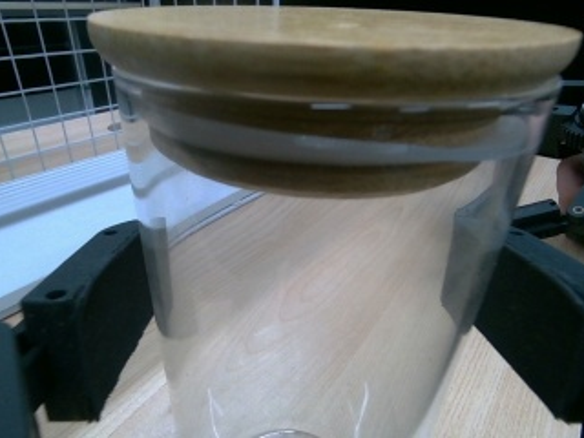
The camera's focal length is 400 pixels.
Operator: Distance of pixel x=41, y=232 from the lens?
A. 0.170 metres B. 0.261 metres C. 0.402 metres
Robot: B
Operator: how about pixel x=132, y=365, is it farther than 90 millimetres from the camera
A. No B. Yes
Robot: B
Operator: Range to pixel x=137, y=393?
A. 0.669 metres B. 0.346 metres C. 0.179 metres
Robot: C
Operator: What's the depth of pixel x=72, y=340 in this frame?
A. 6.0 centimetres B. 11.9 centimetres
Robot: A
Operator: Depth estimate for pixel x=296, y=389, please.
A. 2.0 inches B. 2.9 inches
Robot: B
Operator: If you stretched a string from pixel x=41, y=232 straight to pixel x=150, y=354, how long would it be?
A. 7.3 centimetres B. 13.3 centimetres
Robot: B
